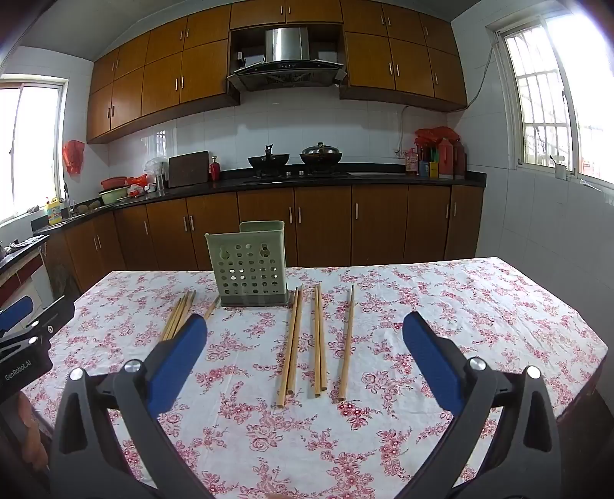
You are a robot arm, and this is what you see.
Guess how far the spot at <479, 285> is from the lens. Give it in meters. No need to be exact. Return JSON.
Answer: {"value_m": 0.4}
Can you tell how far the spot at <181, 214> is from the camera? Give it in meters. No need to be exact. Return JSON.
Answer: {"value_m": 1.5}
Are the camera and the spot at <398, 243> separated by more than 0.8 metres? Return JSON.
Answer: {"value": true}
what is distance of the spot at <388, 128> to the camera
Give it in meters. No need to be exact. Return JSON.
Answer: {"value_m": 1.8}
depth check: the spot at <205, 408> beyond the spot at <425, 248>? Return JSON.
Answer: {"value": false}
